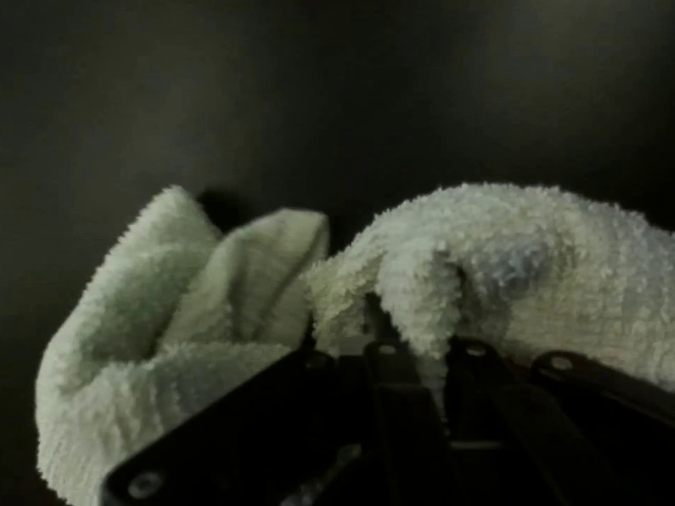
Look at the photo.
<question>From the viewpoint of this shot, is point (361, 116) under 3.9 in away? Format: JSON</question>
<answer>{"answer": false}</answer>
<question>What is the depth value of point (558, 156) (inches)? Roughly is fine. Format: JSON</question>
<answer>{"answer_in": 6}</answer>
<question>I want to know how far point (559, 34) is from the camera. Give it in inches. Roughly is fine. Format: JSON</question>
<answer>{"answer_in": 6}</answer>
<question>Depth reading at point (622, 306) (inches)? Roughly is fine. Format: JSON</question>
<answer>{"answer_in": 5}</answer>
